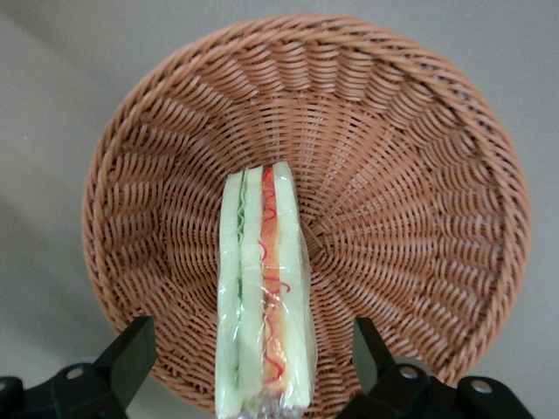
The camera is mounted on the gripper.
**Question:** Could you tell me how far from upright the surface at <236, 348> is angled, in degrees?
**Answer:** 43 deg

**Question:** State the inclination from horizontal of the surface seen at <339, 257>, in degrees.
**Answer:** 4 deg

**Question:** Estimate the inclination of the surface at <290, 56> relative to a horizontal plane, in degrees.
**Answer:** 54 deg

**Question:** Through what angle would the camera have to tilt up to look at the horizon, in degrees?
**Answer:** 75 deg

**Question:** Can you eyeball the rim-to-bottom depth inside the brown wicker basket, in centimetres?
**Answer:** 4.2cm

